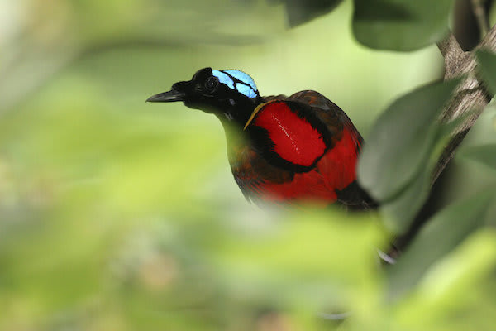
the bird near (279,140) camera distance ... 0.419 meters
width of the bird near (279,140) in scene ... 0.061 meters
